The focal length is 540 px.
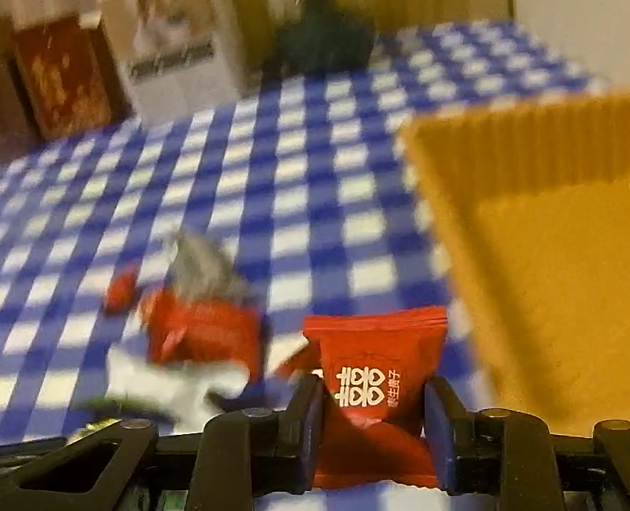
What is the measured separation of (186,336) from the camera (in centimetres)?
30.9

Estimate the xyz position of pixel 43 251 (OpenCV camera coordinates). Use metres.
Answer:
(-0.261, -0.004, 0.487)

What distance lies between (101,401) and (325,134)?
0.345 metres

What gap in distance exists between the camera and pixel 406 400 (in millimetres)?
131

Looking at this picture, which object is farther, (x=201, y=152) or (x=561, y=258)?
(x=201, y=152)

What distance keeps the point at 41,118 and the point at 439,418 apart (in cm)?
73.3

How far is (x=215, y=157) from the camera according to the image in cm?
55.7

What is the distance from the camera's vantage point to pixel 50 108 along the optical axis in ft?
2.205

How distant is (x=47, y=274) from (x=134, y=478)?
17.15 inches

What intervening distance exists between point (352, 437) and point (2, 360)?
353mm

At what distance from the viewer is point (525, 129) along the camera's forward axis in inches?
14.92

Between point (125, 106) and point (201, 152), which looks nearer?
point (201, 152)

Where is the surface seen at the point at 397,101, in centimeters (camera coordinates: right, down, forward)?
(8.7, -16.6, 57.7)

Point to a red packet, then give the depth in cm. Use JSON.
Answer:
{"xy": [374, 396], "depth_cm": 13.1}

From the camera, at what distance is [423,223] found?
0.397 meters

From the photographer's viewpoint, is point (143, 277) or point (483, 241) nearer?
point (483, 241)

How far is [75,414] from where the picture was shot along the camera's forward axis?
321 millimetres

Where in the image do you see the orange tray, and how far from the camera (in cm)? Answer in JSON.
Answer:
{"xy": [613, 130], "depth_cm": 37.7}

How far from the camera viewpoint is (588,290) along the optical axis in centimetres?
31.0
